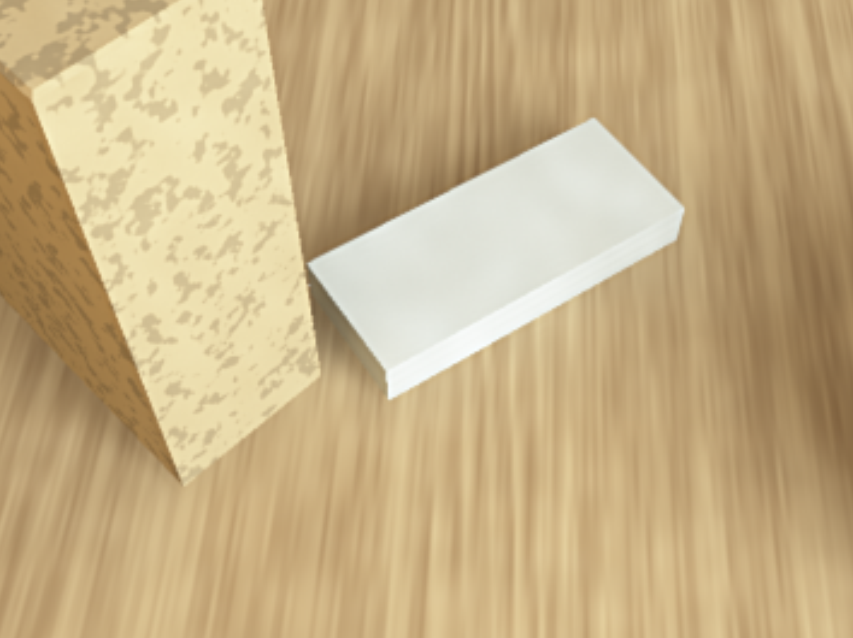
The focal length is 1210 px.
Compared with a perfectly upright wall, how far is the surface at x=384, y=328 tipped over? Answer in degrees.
90 degrees

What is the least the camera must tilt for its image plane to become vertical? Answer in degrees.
56 degrees

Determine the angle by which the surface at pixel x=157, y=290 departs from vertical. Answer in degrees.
0 degrees

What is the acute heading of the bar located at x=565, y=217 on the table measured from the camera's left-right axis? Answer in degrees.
33 degrees

